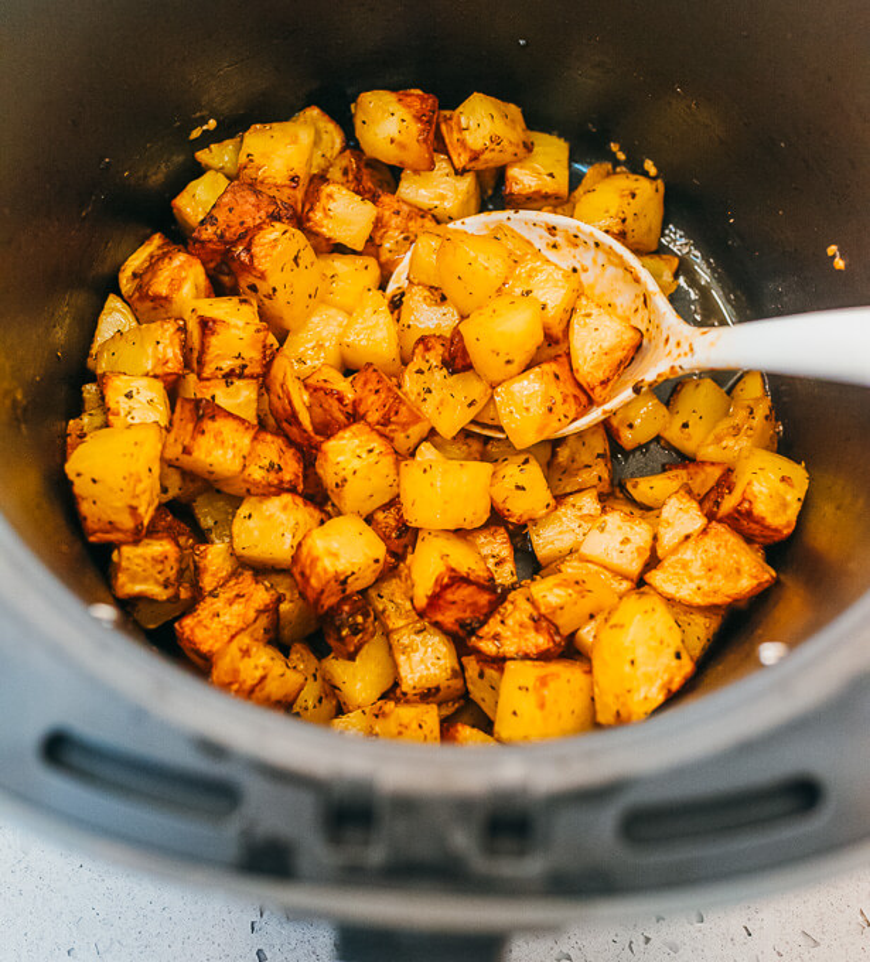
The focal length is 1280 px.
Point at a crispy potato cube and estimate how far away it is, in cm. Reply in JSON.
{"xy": [638, 659], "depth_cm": 31.3}
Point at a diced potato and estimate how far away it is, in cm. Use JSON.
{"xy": [712, 569], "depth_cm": 33.9}
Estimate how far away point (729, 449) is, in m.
0.371
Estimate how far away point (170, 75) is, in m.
0.359
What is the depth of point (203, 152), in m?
0.383
